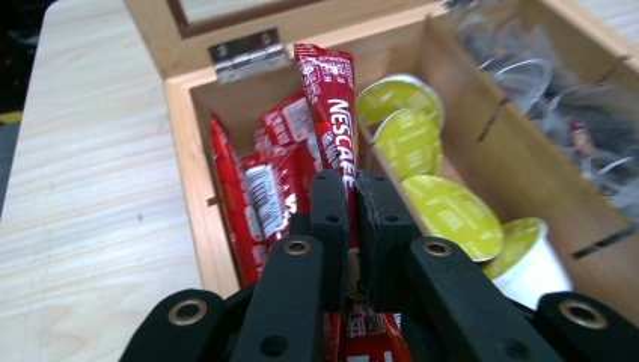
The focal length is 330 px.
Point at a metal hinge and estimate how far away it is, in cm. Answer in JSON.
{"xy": [249, 56], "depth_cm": 17.4}
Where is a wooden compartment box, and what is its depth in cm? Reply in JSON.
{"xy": [511, 166], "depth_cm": 16.0}
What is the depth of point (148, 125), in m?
0.249
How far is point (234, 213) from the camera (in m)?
0.119
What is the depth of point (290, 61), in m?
0.174
